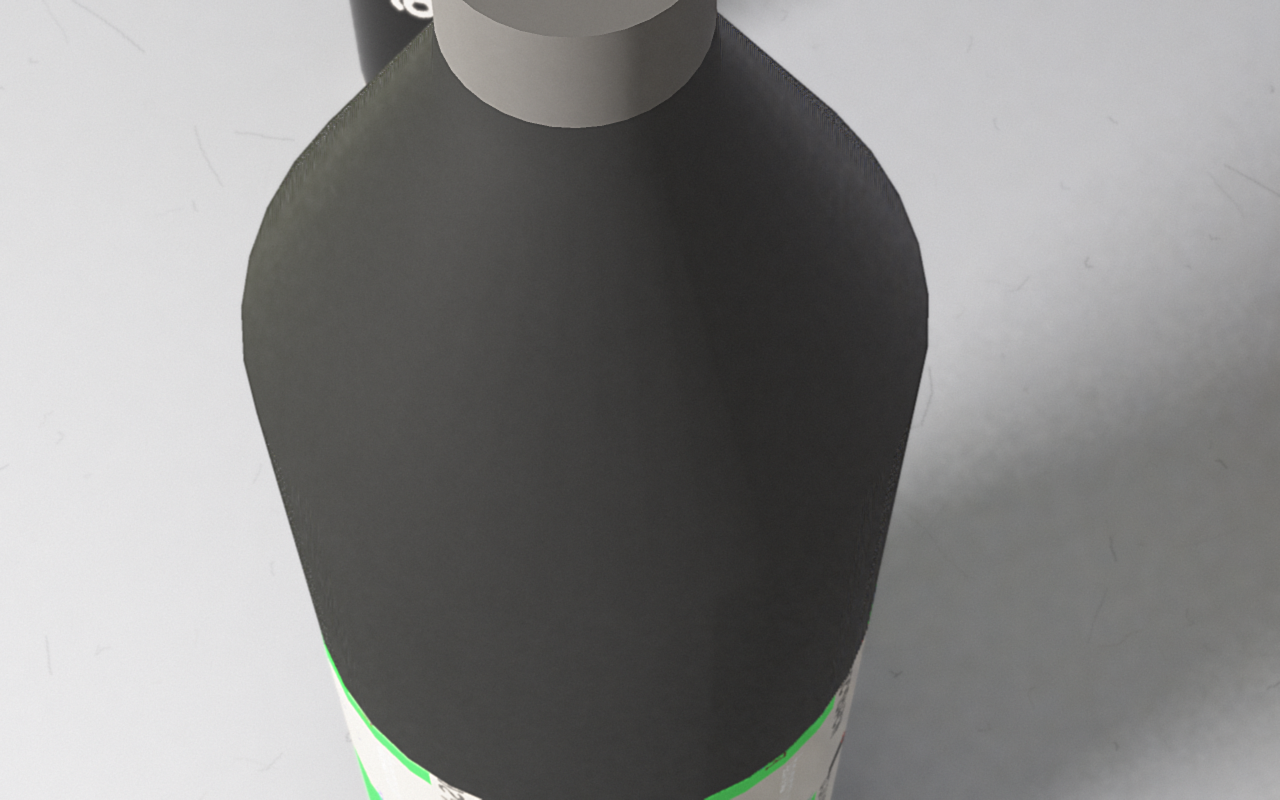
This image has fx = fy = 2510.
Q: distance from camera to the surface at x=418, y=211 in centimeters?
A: 27.8 centimeters
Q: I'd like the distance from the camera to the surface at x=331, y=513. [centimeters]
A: 30.6 centimeters
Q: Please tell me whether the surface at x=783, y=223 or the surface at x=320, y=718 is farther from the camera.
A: the surface at x=320, y=718
